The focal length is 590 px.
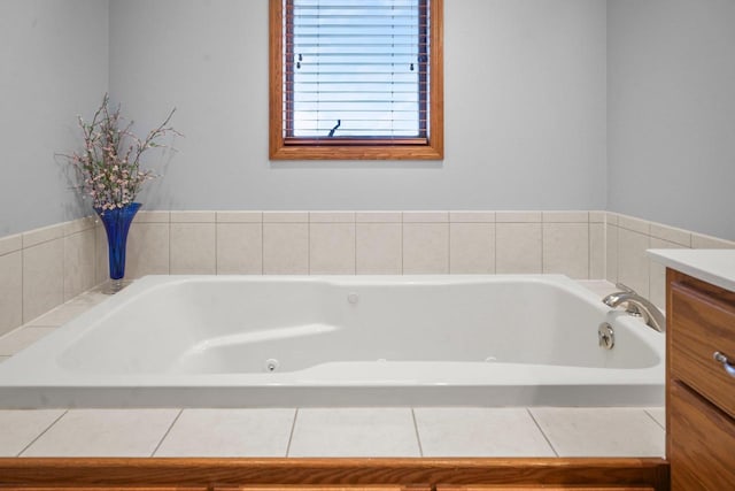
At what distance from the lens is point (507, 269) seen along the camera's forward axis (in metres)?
2.81

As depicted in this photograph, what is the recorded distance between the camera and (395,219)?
2781 millimetres

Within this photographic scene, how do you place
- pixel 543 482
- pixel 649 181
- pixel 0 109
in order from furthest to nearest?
pixel 649 181, pixel 0 109, pixel 543 482

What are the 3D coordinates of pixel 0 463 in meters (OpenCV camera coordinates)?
(-0.73, 0.44, 1.18)

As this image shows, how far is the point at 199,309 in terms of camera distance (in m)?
2.57

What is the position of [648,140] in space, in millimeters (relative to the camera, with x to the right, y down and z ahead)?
(1138, -424, 2402)

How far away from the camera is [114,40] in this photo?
2727mm

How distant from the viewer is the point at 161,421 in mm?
1344

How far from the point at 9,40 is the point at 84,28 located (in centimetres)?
56

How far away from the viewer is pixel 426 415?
4.52 feet

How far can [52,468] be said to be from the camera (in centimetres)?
118

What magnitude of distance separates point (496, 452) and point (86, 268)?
2.04 meters

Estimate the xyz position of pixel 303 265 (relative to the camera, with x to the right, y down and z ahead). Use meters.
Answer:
(-0.30, 0.09, 2.79)

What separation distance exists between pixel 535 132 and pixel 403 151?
0.63 meters

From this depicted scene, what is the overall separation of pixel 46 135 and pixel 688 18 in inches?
93.9

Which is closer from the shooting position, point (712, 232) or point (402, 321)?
point (712, 232)

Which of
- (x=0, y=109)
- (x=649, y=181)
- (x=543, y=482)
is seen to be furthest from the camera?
(x=649, y=181)

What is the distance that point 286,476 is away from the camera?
1192mm

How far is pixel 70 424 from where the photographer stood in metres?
1.33

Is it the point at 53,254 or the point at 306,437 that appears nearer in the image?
the point at 306,437

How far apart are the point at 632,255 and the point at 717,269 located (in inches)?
65.7

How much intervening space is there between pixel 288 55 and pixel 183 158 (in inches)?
27.4

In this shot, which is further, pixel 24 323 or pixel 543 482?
pixel 24 323
